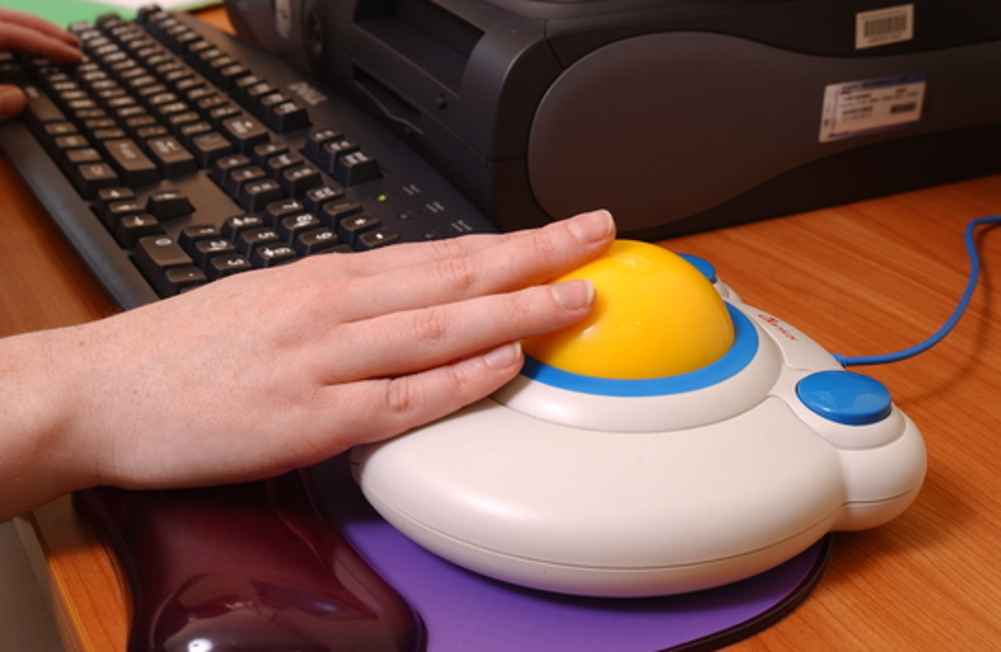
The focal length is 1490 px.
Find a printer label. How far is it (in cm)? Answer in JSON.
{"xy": [871, 107], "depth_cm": 69.3}
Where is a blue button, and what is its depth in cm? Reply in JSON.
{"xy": [845, 397], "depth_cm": 48.1}
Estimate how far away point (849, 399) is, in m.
0.480
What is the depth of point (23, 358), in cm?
50.6
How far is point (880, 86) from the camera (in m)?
0.690
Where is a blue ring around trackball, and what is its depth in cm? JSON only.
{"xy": [664, 382], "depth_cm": 48.4}
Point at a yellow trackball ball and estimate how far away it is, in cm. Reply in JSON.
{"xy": [640, 319], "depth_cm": 49.4}
